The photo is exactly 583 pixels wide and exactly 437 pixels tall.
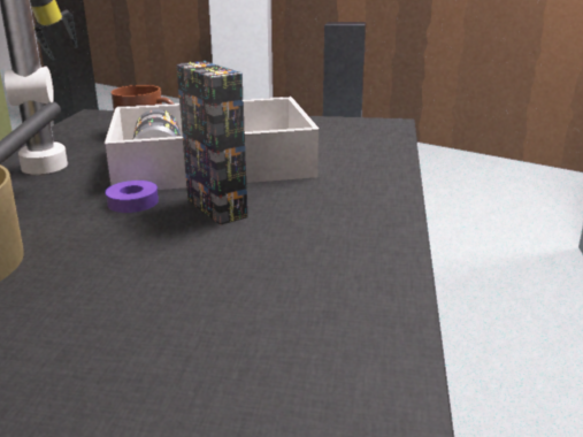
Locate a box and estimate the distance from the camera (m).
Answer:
(214, 139), 0.673 m

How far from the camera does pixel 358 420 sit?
0.424 m

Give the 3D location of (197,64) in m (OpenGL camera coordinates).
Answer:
(-0.116, 0.189, -0.708)

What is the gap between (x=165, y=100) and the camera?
103.0cm

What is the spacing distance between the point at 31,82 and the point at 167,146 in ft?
0.759

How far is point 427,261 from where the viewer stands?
0.636 m

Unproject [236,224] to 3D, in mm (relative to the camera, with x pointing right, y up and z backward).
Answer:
(-69, -8, -721)

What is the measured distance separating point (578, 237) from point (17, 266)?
2137 mm

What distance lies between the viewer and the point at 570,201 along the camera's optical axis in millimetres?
2558

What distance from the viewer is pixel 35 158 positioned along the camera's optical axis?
0.867m

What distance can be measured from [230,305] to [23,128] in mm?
388

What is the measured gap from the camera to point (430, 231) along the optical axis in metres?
2.299

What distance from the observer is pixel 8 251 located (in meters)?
0.605

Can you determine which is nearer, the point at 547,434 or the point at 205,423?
the point at 205,423

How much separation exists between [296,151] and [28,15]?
432 millimetres

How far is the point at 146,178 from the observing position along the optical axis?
2.679 ft
